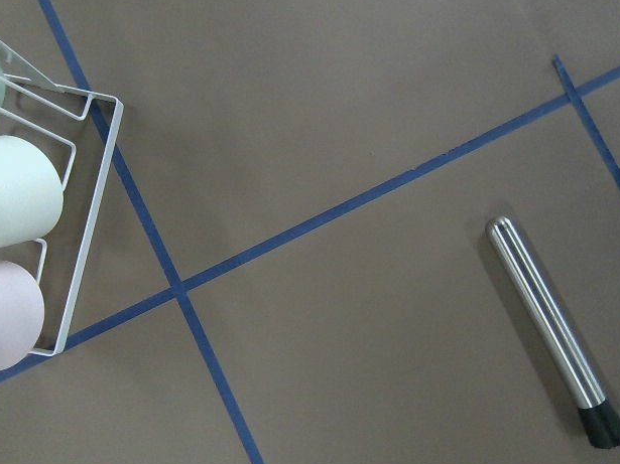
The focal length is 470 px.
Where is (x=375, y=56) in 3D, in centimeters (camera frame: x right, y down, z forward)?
(6.0, -16.1, 43.0)

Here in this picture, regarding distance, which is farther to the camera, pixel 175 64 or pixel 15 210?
pixel 175 64

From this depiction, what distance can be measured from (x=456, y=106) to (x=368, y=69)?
87 mm

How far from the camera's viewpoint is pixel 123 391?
397mm

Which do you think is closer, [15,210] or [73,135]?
[15,210]

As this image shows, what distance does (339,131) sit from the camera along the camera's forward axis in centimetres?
42.3

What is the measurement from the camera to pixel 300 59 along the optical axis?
1.402ft

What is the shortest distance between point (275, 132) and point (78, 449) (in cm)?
31.8

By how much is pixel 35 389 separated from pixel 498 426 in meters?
0.395

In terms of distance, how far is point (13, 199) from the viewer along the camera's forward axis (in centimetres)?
29.3

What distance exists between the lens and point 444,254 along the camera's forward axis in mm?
416

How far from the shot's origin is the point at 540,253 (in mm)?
418

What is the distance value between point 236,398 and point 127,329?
0.110 m

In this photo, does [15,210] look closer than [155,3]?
Yes

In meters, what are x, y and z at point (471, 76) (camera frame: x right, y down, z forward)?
(0.148, -0.143, 0.431)

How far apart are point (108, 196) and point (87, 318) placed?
106 millimetres

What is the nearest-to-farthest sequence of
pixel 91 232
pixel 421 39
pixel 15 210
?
pixel 15 210 → pixel 91 232 → pixel 421 39

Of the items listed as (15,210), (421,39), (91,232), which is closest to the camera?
(15,210)

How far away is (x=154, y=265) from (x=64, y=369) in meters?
0.115

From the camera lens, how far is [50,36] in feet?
1.383

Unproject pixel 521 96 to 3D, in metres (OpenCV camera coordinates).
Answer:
(0.195, -0.125, 0.431)

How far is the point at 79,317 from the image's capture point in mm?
401

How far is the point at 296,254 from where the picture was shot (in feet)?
1.351
